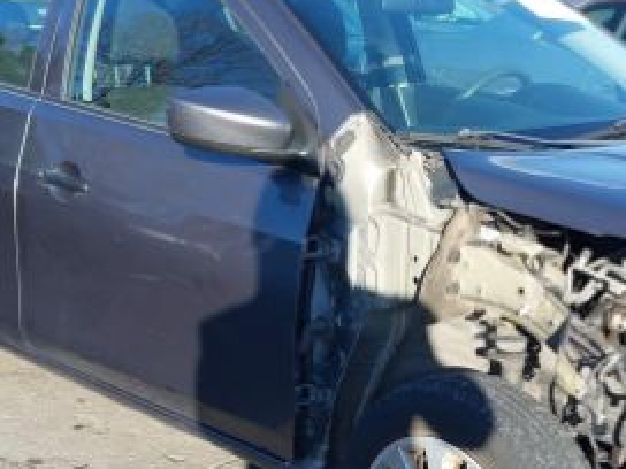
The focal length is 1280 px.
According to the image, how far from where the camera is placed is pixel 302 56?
3507mm

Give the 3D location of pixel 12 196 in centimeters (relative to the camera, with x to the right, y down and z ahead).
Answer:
(-96, -12, 420)

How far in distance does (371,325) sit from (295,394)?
12.4 inches

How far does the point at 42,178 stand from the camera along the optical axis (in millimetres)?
4066

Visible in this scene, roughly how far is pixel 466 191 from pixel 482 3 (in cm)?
129

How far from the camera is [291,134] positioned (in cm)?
338

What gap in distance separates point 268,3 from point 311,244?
76cm

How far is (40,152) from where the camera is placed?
13.4ft

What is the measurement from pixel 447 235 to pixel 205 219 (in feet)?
2.43

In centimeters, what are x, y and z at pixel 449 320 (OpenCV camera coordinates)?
(35, 22, 323)

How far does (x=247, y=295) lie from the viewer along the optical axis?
347 cm

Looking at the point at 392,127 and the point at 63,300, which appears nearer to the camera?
the point at 392,127

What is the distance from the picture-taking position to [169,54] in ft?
12.8

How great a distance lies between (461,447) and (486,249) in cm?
51

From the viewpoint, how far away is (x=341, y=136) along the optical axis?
331cm

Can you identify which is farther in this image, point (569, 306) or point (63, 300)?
point (63, 300)

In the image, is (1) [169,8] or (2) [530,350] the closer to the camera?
(2) [530,350]

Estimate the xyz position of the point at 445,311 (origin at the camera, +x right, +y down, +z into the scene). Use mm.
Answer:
(335, 195, 3216)

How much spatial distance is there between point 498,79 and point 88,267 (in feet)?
4.50

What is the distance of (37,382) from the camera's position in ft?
17.1

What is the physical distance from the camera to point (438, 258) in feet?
10.4
